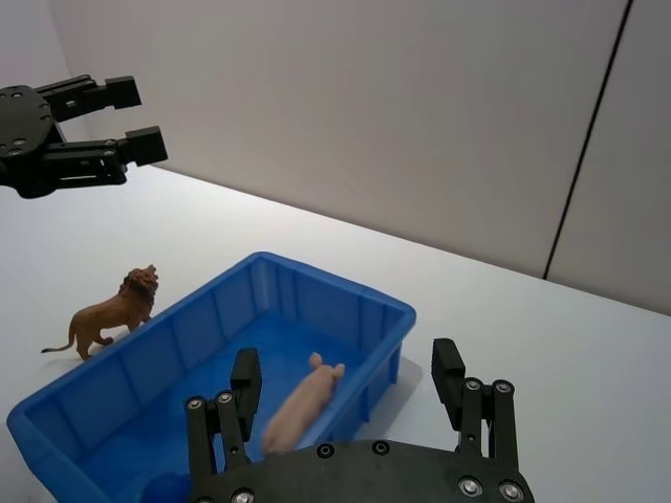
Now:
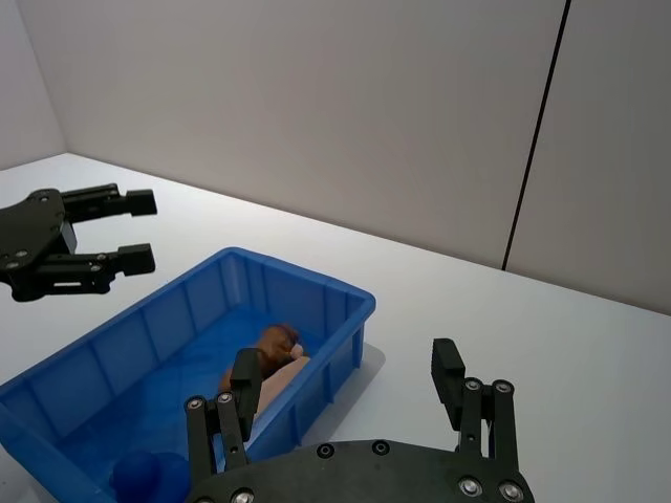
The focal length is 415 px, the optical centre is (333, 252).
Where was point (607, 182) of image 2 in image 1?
[669, 188]
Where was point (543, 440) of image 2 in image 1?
[601, 473]
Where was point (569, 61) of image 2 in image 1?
[633, 55]
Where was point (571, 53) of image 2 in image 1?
[636, 46]
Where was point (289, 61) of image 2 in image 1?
[322, 56]
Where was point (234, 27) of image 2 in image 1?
[264, 22]
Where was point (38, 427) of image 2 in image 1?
[64, 440]
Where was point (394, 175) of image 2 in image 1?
[430, 177]
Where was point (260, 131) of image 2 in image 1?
[289, 129]
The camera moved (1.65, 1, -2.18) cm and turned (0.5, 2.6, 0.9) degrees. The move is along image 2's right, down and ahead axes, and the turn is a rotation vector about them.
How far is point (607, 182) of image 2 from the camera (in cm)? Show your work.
Match in image 1: (669, 188)
Lens distortion: small
Corrected for the turn = (669, 188) rotated by (-0.5, -2.6, -0.9) degrees = (638, 189)
Parallax in x = 638 − 607 = 31 px
Pixels from centre = 638 − 333 = 305 px
Depth = (focal length × move right − pixels from centre × move ahead) ÷ parallax = (415 × 1.65 − 305 × (-2.18)) ÷ 31 = (684.75 − (-664.9)) ÷ 31 = 1349.65 ÷ 31 = 43.5 cm
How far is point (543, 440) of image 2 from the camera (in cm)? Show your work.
Match in image 1: (601, 473)
Lens distortion: small
Corrected for the turn = (601, 473) rotated by (-0.5, -2.6, -0.9) degrees = (580, 467)
Parallax in x = 580 − 543 = 37 px
Pixels from centre = 580 − 333 = 247 px
Depth = (focal length × move right − pixels from centre × move ahead) ÷ parallax = (415 × 1.65 − 247 × (-2.18)) ÷ 37 = (684.75 − (-538.46)) ÷ 37 = 1223.21 ÷ 37 = 33.1 cm
